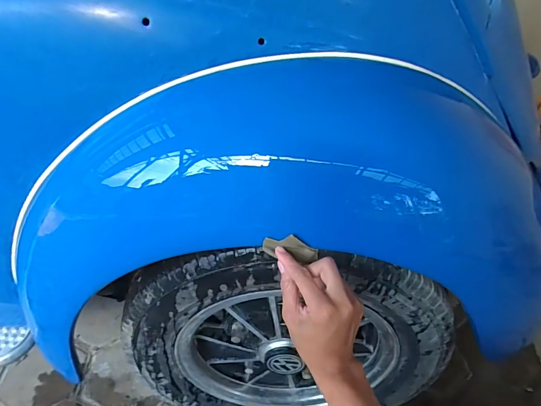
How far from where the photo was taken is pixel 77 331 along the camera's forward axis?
97.5 centimetres

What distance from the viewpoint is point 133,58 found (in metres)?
0.41

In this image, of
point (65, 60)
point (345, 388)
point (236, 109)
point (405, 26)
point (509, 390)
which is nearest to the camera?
point (345, 388)

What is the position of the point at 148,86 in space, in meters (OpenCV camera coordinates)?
(-0.143, -0.137, 0.417)

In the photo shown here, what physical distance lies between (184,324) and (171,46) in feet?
1.42

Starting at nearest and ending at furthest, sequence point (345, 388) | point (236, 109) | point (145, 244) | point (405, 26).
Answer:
point (345, 388) < point (405, 26) < point (236, 109) < point (145, 244)

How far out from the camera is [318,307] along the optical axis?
362 millimetres

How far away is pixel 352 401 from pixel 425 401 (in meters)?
0.67

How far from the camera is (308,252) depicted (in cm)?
42.2

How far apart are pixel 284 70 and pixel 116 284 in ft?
1.90

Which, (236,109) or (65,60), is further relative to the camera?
(236,109)

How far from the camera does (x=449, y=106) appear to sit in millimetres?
573

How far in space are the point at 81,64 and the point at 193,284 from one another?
318 millimetres

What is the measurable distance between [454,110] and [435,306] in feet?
1.03

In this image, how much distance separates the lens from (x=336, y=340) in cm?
36.7

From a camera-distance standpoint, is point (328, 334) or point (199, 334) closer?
point (328, 334)

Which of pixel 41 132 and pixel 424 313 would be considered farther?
pixel 424 313

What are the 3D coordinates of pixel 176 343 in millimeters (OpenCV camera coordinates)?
(-169, 253, 638)

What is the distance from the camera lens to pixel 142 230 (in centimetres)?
66.4

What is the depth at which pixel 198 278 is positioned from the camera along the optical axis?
513 mm

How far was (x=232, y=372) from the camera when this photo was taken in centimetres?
75.8

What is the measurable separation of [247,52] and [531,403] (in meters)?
1.08

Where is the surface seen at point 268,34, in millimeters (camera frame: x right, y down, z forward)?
(-2, -197, 415)
